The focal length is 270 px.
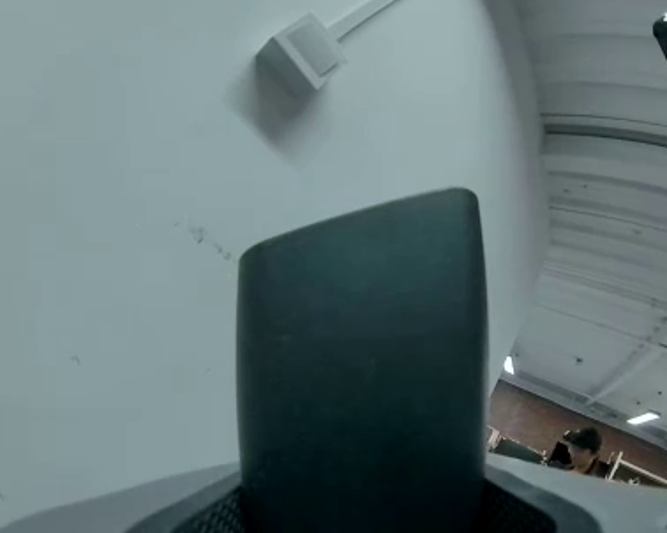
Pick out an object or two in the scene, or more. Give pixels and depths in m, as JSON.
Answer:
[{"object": "nozzle", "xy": [364, 397], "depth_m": 0.065}]

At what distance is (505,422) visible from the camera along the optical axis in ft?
15.366

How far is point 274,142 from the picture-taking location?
0.361 meters

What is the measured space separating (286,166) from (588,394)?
21.611 feet

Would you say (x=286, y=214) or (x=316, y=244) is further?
(x=286, y=214)

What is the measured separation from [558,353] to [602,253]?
8.734 ft

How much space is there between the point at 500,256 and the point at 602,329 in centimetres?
274.7

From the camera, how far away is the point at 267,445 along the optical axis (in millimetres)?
68

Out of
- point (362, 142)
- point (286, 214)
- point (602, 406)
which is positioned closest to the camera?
point (286, 214)

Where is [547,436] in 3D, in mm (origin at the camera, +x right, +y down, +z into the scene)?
(4801, 3575, 3963)

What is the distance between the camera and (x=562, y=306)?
2.446m

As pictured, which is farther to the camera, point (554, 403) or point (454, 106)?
point (554, 403)

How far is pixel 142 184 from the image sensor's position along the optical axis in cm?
26.9

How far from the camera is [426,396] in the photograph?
6.1 centimetres

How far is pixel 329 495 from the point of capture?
59 mm

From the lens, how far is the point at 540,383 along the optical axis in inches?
175.81

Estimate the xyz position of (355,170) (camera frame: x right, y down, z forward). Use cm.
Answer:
(3.5, -16.4, 45.9)

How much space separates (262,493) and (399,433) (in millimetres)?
50
